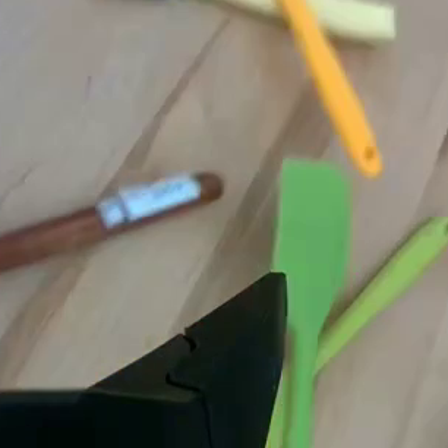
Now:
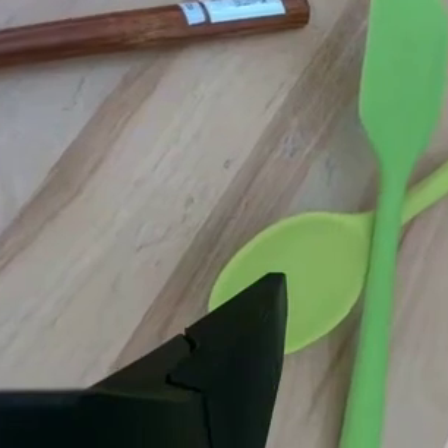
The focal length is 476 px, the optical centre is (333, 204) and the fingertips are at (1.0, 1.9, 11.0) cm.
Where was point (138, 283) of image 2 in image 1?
out of view
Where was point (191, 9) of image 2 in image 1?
[109, 210]
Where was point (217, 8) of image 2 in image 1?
[135, 203]
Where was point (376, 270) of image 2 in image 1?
[295, 423]
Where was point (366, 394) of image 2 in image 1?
out of view
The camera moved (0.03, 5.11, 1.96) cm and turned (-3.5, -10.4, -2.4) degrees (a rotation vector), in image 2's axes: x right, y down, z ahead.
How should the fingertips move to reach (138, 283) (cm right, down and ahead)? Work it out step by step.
In image 1: out of view, so can't triangulate
Depth ≈ 14.5 cm
Right of the camera = (x − centre x) × depth / focal length = (138 − 333) × 14.5 / 476 = -5.9 cm
Down from the camera = (y − centre y) × depth / focal length = (283 − 204) × 14.5 / 476 = 2.4 cm
From the fingertips = (right, down, depth) − fingertips = (-5.9, 2.4, 14.5) − (1.0, 1.9, 11.0) = (-6.9, 0.5, 3.5) cm
Between the fingers? no
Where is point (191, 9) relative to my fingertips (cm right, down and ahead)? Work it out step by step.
In image 1: (109, 210)
Lens distortion: small
Corrected for the turn = (109, 210) rotated by (3.5, 10.4, 2.4) degrees = (207, 174)
Shift in y = 174 − 9 = 165 px
Pixels from centre = 174 − 204 = -30 px
Depth = (focal length × move down − pixels from centre × move ahead) / shift = (476 × 5.11 − (-30) × 1.96) / 165 = (2432.36 − (-58.8)) / 165 = 2491.16 / 165 = 15.1 cm
Right of the camera = (x − centre x) × depth / focal length = (191 − 333) × 15.1 / 476 = -4.5 cm
Down from the camera = (y − centre y) × depth / focal length = (9 − 204) × 15.1 / 476 = -6.2 cm
From the fingertips = (right, down, depth) − fingertips = (-4.5, -6.2, 15.1) − (1.0, 1.9, 11.0) = (-5.5, -8.1, 4.1) cm
Between the fingers? no
